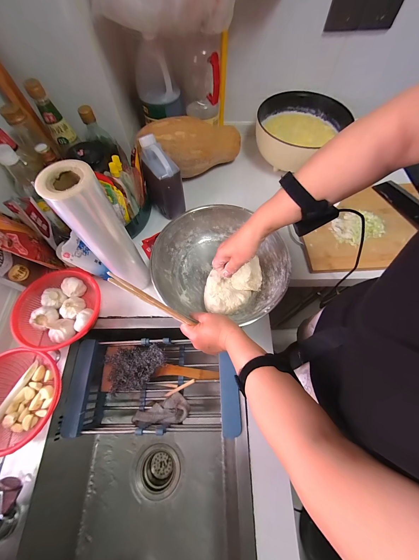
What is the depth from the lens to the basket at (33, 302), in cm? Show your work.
Edge pixels: (11, 310), (100, 310)
Real size across the line of sight: about 19.6 cm
Size in the image = 100 - 11 = 89 px
Focal length: about 210 px
Depth = focal length * real size / size in the image = 210 * 19.6 / 89 = 46.2 cm
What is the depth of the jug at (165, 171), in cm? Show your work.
Edge pixels: (149, 134), (175, 218)
Real size across the line of sight: about 22.5 cm
Size in the image = sqrt((175 - 149)^2 + (218 - 134)^2) = 88 px
Depth = focal length * real size / size in the image = 210 * 22.5 / 88 = 53.7 cm
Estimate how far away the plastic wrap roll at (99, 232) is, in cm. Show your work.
Edge pixels: (43, 169), (149, 284)
Real size across the line of sight: about 28.9 cm
Size in the image = sqrt((149 - 43)^2 + (284 - 169)^2) = 156 px
Depth = focal length * real size / size in the image = 210 * 28.9 / 156 = 38.9 cm
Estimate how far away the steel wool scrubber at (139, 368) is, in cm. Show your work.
Edge pixels: (105, 364), (165, 356)
Real size across the line of sight: about 14.1 cm
Size in the image = sqrt((165 - 105)^2 + (364 - 356)^2) = 61 px
Depth = focal length * real size / size in the image = 210 * 14.1 / 61 = 48.5 cm
